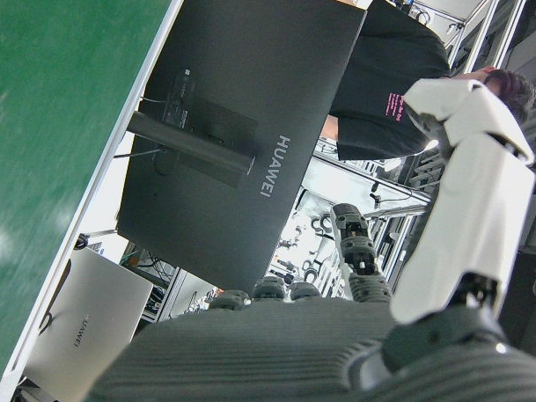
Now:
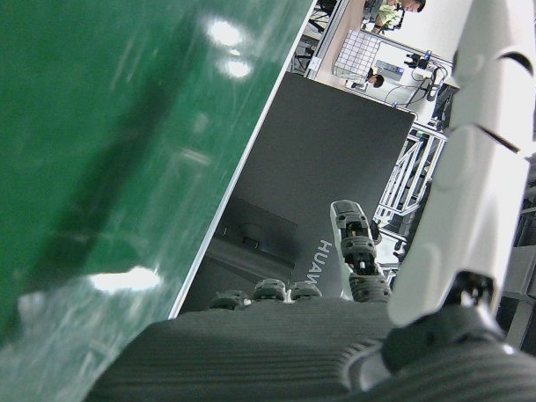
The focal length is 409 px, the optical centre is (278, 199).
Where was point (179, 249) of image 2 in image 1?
[115, 43]
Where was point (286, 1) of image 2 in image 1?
out of view
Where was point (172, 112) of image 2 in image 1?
out of view
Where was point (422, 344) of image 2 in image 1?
on the gripper
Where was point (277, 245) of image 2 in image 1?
[239, 142]
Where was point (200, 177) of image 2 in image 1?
out of view
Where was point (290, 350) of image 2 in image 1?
on the gripper
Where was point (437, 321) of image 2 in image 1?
on the gripper
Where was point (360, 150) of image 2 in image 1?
[314, 46]
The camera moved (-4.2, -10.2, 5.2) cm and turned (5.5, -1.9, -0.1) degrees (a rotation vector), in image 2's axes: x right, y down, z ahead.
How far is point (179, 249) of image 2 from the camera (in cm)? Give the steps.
In image 1: (115, 43)
Lens distortion: small
Without the rotation = (115, 43) rotated by (-5.5, 1.9, 0.1) degrees = (135, 88)
Disparity in y = 88 - 249 = -161 px
Pixels from centre = 88 - 199 = -111 px
Depth = (focal length × move down - pixels from centre × move ahead) / disparity = (409 × (-10.2) - (-111) × 5.2) / (-161) = (-4171.8 - (-577.2)) / (-161) = -3594.6 / (-161) = 22.3 cm
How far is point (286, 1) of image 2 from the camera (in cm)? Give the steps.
In image 1: out of view, so can't triangulate
Depth ≈ 22.4 cm
